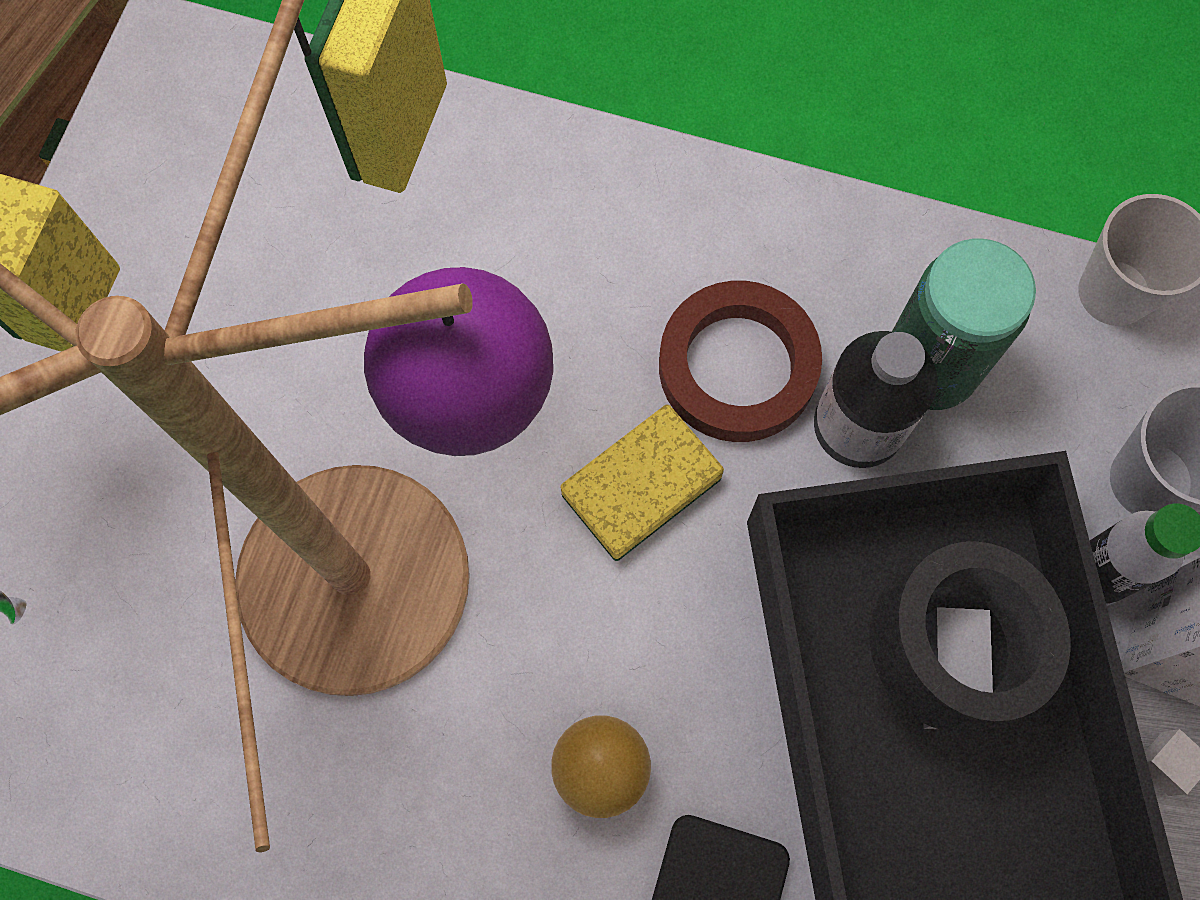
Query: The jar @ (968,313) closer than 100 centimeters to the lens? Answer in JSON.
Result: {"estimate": true}
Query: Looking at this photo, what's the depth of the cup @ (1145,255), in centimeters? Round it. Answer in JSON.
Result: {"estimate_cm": 93}
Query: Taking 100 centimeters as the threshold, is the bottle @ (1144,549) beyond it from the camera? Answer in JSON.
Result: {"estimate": false}
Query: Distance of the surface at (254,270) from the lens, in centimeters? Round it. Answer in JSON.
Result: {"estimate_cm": 95}
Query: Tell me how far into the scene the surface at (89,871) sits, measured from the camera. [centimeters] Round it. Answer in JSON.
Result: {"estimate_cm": 83}
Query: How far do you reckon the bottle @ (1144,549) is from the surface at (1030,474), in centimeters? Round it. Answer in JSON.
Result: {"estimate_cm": 10}
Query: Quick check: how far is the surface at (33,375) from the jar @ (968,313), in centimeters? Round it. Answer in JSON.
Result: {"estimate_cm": 54}
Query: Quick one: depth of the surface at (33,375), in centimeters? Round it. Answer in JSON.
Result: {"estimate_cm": 45}
